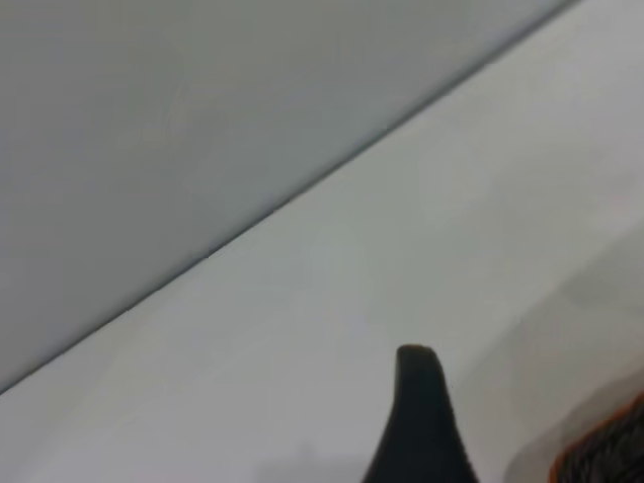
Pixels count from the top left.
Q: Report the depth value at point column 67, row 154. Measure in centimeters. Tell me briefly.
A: It's roughly 44.5 centimetres from the lens.
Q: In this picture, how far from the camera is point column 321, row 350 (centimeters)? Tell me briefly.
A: Roughly 53.9 centimetres from the viewpoint.
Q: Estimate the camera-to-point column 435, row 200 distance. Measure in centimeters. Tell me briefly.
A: Estimated at 58.7 centimetres.
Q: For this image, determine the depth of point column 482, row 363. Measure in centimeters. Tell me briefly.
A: Around 52.4 centimetres.
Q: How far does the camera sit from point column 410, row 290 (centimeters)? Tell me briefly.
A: Around 55.5 centimetres.
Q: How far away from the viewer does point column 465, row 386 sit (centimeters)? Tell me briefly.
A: Somewhere near 51.8 centimetres.
